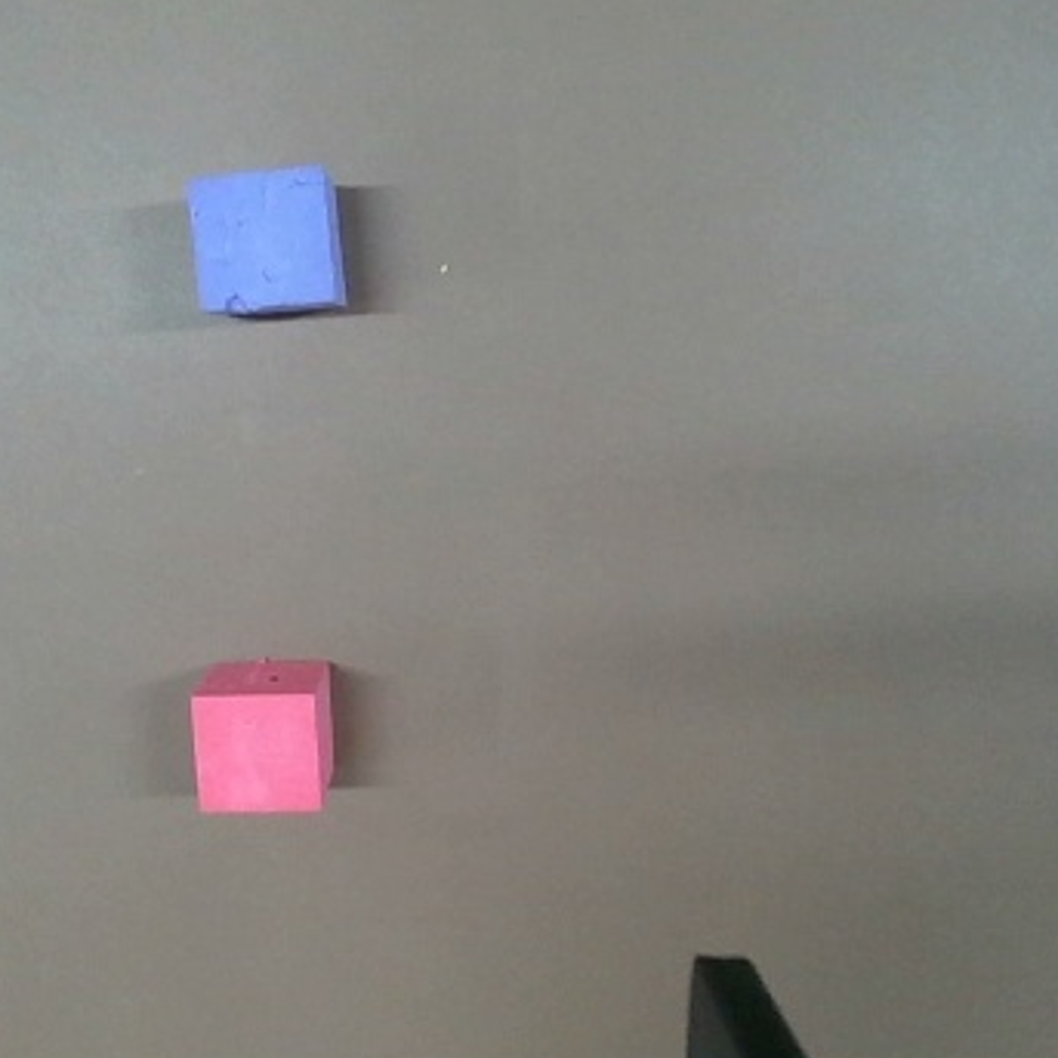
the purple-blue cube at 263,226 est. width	0.06 metres
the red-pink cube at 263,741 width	0.07 metres
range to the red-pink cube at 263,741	0.58 metres
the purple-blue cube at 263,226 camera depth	0.53 metres
